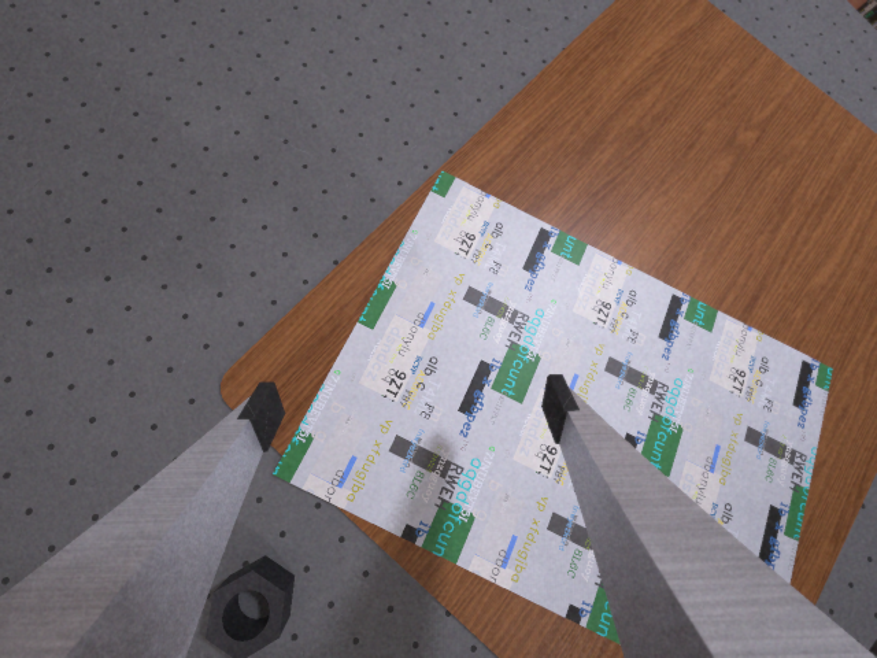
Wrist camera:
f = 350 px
Operator: how far left or right do the fingers have to go to be in line with the nut
A. 8.4 cm right B. 8.4 cm left
Robot: B
Operator: In this image, how far are the gripper's fingertips from the sheet of paper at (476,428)?
A. 4.5 cm B. 7.7 cm C. 2.6 cm
Robot: B
Operator: How much does the wrist need to advance for the fingertips to be even with the point at (805,62)?
A. 26.0 cm B. 42.4 cm
Robot: A
Operator: the point at (89,391) less than 7.5 cm from the end effector fingertips
A. No B. Yes
Robot: A
Operator: What's the z-distance of the point at (466,416) from the camera?
A. 12.3 cm B. 7.4 cm C. 20.6 cm
Robot: C
Operator: Could you tell me how far to the left or right the point at (805,62) is from the fingers?
A. 32.5 cm left B. 32.5 cm right
Robot: B
Operator: Left/right offset of the point at (466,416) with respect to the end effector?
A. 2.8 cm left B. 2.8 cm right
Robot: B
